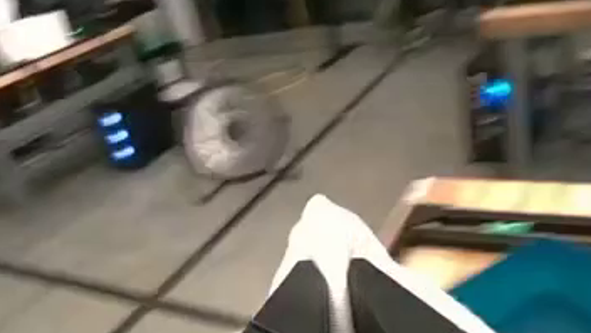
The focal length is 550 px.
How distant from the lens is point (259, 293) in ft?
7.03

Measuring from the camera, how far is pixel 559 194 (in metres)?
0.79

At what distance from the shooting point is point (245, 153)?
316.9 centimetres

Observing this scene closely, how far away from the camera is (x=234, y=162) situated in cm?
314.3

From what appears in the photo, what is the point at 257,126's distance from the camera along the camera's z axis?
10.473 ft

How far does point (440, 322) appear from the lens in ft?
0.25

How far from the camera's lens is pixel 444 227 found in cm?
75.8

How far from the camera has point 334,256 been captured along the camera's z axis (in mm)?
107

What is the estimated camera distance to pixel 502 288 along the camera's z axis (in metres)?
0.59
